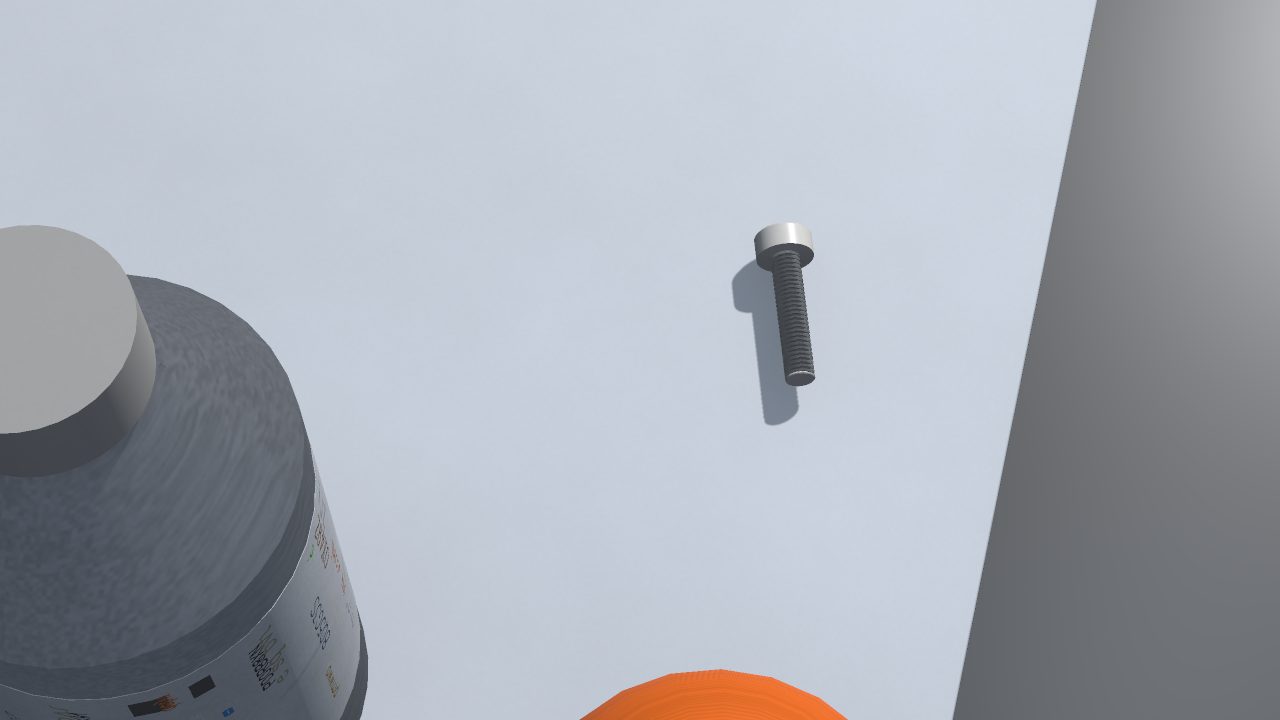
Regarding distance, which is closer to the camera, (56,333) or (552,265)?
(56,333)

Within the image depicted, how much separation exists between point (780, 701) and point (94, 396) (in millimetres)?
121

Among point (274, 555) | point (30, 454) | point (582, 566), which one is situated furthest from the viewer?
point (582, 566)

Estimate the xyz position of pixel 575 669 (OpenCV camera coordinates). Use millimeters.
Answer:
(-12, 56, 393)

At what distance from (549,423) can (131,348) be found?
0.496 ft

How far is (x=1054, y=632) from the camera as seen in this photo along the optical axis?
0.397 metres

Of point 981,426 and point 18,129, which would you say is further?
point 18,129

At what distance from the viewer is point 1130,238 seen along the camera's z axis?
43.6 centimetres

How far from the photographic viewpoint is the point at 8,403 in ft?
0.883

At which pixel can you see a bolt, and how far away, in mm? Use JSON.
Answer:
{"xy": [785, 266], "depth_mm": 423}

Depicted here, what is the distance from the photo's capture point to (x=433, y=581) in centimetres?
40.1

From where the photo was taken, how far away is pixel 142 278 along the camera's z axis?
12.65 inches

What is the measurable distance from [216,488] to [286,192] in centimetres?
15.3

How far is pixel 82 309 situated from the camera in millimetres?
275

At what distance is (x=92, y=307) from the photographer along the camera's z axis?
27.5 cm

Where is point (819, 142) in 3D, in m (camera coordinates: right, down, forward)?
(0.037, -0.045, 0.446)

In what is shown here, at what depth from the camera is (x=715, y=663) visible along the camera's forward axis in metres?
0.394
